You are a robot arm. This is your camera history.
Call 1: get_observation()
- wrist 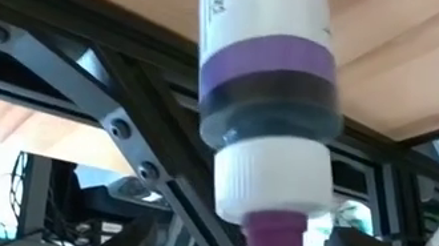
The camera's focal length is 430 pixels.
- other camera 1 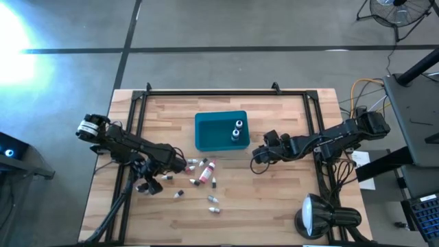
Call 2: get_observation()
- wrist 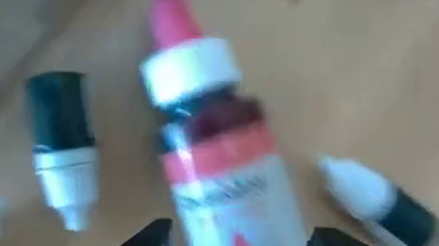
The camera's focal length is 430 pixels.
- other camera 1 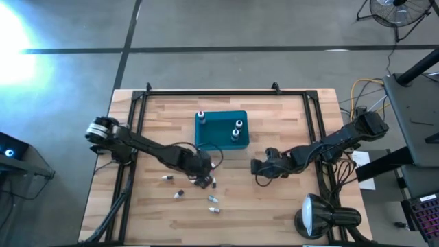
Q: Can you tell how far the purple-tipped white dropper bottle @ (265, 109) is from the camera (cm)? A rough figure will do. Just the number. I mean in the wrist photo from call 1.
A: 9
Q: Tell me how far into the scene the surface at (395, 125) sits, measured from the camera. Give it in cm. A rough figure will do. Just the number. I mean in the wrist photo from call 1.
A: 30
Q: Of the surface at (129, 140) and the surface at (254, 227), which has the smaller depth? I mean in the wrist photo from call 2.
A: surface at (254, 227)
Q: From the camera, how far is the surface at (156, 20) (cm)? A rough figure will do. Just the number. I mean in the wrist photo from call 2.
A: 16
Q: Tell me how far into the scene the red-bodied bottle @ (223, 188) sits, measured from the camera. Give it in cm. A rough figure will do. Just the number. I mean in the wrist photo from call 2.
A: 14
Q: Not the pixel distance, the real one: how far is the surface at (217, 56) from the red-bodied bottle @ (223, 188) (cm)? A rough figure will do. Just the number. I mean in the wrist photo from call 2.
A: 4
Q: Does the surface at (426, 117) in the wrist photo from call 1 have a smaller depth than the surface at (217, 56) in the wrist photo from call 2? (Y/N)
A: N
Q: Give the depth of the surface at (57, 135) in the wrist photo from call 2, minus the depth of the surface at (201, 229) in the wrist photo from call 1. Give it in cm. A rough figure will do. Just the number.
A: -4
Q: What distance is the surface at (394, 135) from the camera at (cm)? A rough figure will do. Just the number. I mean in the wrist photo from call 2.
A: 19
